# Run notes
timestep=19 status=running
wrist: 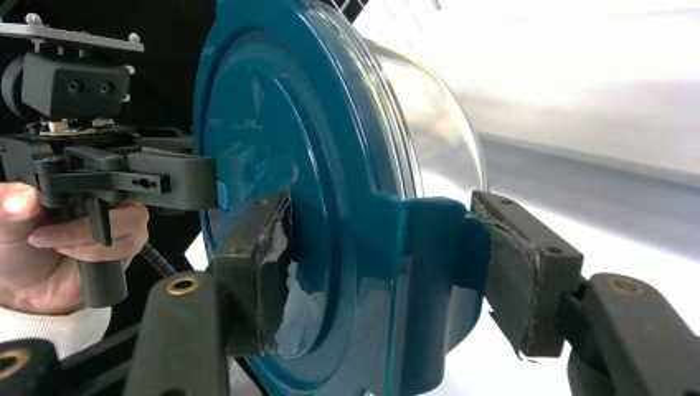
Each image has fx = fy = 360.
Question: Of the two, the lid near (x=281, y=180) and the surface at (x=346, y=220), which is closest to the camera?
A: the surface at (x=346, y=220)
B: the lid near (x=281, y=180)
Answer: A

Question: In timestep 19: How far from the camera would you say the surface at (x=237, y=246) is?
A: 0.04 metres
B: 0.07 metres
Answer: B

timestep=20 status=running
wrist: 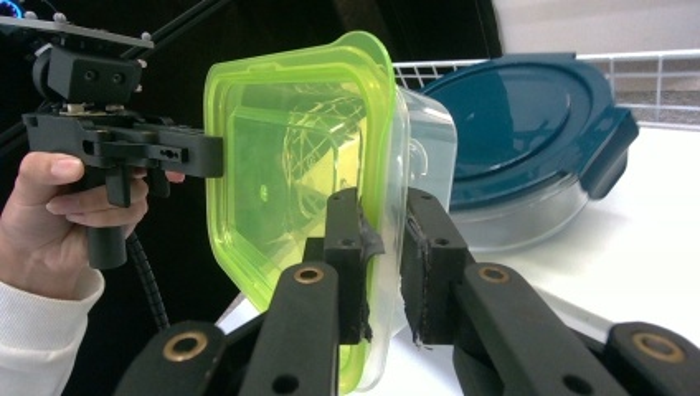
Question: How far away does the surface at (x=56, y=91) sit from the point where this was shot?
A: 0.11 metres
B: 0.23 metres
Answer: B

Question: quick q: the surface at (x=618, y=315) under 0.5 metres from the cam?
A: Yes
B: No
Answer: A

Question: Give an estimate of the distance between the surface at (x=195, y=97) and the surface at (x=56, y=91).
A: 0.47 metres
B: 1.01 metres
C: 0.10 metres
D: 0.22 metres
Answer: B

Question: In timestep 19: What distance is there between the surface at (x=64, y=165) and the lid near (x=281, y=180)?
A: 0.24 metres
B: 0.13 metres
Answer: B

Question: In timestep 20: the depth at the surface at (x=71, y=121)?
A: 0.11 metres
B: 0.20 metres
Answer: B

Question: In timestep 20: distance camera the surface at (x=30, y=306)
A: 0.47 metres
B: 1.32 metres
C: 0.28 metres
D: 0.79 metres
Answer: C

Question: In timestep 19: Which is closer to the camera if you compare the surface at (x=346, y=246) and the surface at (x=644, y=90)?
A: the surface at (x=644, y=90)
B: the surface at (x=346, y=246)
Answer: B

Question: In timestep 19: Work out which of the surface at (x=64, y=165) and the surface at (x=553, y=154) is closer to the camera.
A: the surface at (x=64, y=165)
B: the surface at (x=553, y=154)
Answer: A

